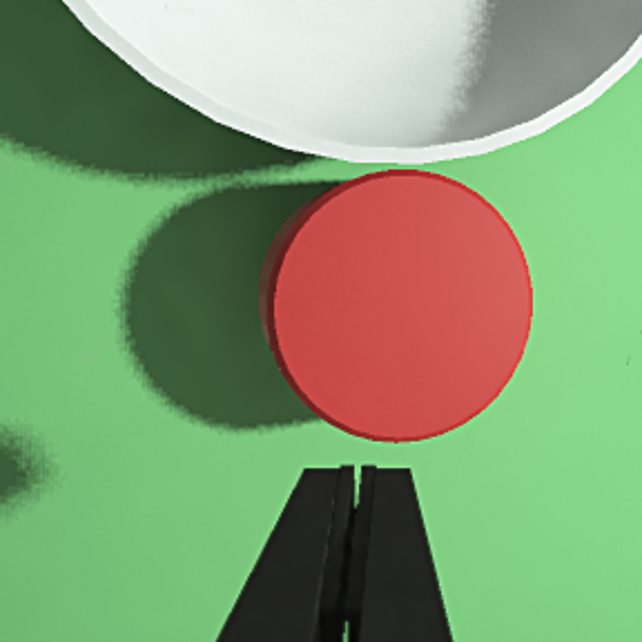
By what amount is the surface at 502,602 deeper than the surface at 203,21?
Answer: Roughly 3.7 centimetres.
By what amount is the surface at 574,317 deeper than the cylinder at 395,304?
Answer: Roughly 4.0 centimetres.
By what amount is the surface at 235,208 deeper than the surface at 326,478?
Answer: Roughly 6.3 centimetres.
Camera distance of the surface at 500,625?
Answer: It's roughly 20.7 centimetres from the lens.
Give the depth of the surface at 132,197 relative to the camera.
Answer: Looks like 18.3 centimetres.
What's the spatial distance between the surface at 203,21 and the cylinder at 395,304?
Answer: 7.4 centimetres or so.
